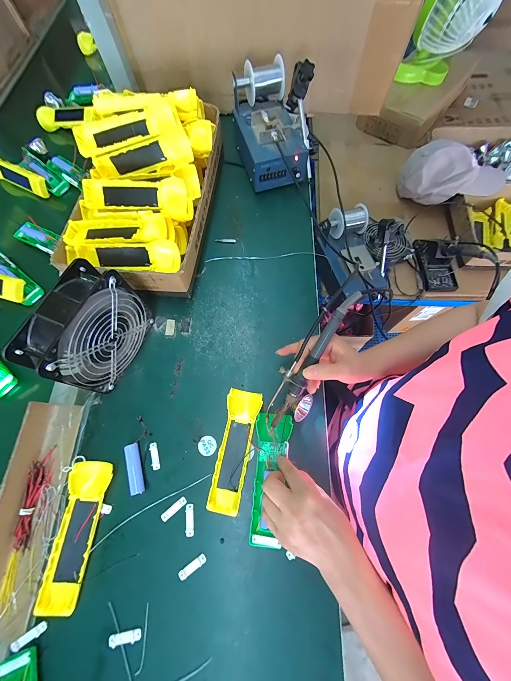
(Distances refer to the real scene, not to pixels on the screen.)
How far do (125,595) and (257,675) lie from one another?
18.3cm

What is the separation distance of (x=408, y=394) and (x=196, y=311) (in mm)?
350

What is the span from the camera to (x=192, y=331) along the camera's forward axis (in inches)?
17.63

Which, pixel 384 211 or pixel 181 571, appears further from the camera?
pixel 384 211

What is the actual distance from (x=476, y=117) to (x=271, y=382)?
1.36m

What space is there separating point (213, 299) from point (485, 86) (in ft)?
5.04

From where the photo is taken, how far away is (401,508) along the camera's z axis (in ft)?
0.72

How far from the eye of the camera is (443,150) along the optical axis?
68.5 cm

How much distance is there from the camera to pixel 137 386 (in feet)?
1.36

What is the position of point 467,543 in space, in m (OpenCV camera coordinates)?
(0.148, 0.142, 0.177)

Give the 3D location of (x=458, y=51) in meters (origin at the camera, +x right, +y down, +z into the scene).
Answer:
(0.688, -0.979, 0.859)

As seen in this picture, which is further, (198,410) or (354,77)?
(354,77)

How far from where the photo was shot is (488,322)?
0.26m

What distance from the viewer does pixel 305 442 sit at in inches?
14.54

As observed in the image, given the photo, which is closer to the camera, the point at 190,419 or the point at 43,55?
the point at 190,419

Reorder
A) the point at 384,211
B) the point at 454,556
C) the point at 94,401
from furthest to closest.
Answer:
the point at 384,211 → the point at 94,401 → the point at 454,556

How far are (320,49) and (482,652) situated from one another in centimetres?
90.9

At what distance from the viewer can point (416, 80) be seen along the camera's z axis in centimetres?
93.0

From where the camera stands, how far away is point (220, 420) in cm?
39.3

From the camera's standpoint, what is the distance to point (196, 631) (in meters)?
0.31

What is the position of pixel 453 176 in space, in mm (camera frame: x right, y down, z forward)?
(532, -441, 682)

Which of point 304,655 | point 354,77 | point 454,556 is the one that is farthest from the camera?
point 354,77

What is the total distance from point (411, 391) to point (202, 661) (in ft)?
1.33
